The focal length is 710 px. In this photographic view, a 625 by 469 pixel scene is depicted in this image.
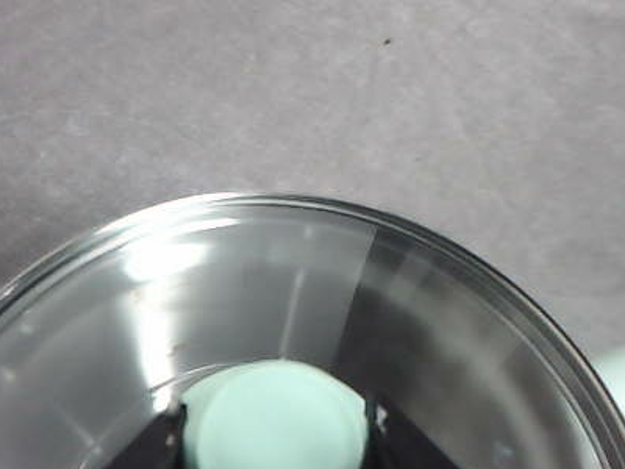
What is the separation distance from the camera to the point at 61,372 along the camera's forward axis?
0.16 metres

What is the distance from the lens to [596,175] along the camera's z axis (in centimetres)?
39.9

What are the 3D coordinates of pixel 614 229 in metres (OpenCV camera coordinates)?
(0.157, -0.003, 0.381)

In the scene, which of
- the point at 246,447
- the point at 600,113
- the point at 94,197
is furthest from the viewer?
the point at 600,113

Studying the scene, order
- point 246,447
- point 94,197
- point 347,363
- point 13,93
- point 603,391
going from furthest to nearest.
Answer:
point 13,93
point 94,197
point 347,363
point 603,391
point 246,447

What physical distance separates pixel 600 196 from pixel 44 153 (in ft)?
0.97

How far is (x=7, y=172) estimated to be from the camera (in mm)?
360

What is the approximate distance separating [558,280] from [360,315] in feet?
0.69

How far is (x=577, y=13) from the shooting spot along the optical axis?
0.47m

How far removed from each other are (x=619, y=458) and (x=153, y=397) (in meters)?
0.11

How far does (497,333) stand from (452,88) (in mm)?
281

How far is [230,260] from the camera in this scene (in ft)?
0.59

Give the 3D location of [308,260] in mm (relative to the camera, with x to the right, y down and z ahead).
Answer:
(-1, 7, 181)

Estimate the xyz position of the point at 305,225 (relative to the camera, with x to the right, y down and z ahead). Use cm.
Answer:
(-0.2, -0.2, 18.1)

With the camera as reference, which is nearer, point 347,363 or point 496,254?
point 347,363

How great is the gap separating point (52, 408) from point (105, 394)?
13 millimetres

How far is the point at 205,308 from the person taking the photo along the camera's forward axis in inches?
7.03

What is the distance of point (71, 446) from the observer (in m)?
0.16

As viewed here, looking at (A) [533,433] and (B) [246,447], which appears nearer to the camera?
(B) [246,447]

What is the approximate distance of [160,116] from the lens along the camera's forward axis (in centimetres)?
39.0

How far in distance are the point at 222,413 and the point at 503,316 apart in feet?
0.28

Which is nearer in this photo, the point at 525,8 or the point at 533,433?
the point at 533,433

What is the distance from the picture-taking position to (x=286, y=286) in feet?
0.60
